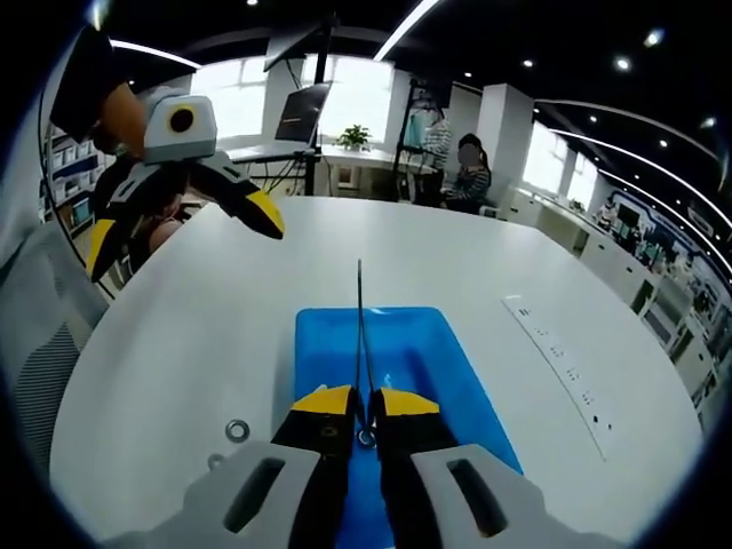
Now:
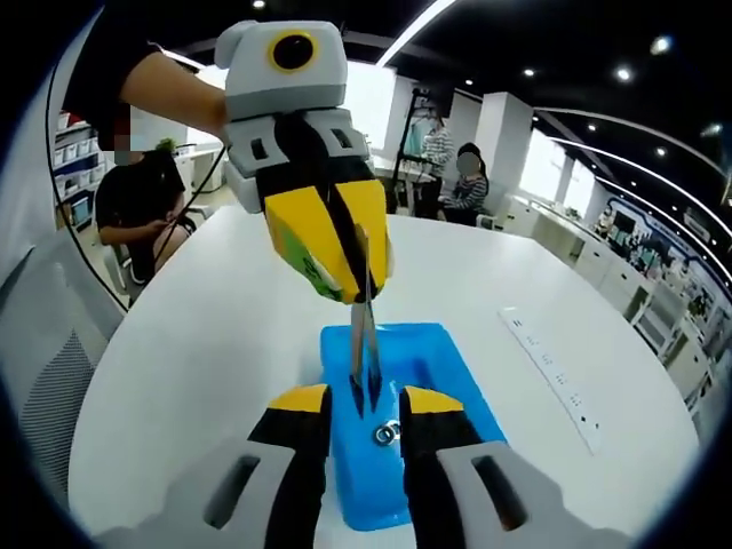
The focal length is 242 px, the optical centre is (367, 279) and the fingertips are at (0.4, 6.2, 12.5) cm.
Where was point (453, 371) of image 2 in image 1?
[451, 361]
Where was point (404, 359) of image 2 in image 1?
[396, 347]
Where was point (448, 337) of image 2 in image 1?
[446, 324]
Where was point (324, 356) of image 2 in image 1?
[300, 340]
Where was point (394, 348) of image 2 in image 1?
[384, 333]
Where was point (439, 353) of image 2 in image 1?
[435, 341]
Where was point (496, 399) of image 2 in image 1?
[500, 394]
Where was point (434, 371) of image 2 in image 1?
[429, 361]
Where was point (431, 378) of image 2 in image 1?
[426, 368]
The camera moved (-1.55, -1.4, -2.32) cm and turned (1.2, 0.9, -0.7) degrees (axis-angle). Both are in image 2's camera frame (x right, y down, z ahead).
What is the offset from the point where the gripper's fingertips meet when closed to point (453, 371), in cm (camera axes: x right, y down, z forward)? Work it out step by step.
Match in image 1: (451, 361)
Lens distortion: small
Without the rotation = (451, 361) rotated by (-1.2, -0.9, 0.7) degrees = (446, 367)
Parallax in x = 446 - 453 = -7 px, too small to triangulate
Estimated depth ≈ 20.0 cm
Right of the camera ≈ 7.9 cm
Down from the camera ≈ 8.4 cm
From the fingertips = (right, down, depth) - fingertips = (7.9, 8.4, 20.0) - (0.4, 6.2, 12.5) = (7.5, 2.2, 7.5) cm
Between the fingers? no
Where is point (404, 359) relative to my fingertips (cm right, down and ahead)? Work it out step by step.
Match in image 1: (396, 347)
Lens distortion: small
Without the rotation = (396, 347) rotated by (-1.2, -0.9, 0.7) degrees = (391, 353)
Parallax in x = 391 - 404 = -13 px
Pixels from centre = 391 - 367 = 24 px
Depth = (focal length · move right - pixels from centre · move ahead) / parallax = (242 · (-1.55) - 24 · (-2.32)) / (-13) = (-375.1 - (-55.68)) / (-13) = -319.42 / (-13) = 24.6 cm
Right of the camera ≈ 3.9 cm
Down from the camera ≈ 8.6 cm
From the fingertips = (right, down, depth) - fingertips = (3.9, 8.6, 24.6) - (0.4, 6.2, 12.5) = (3.5, 2.4, 12.1) cm
Between the fingers? no
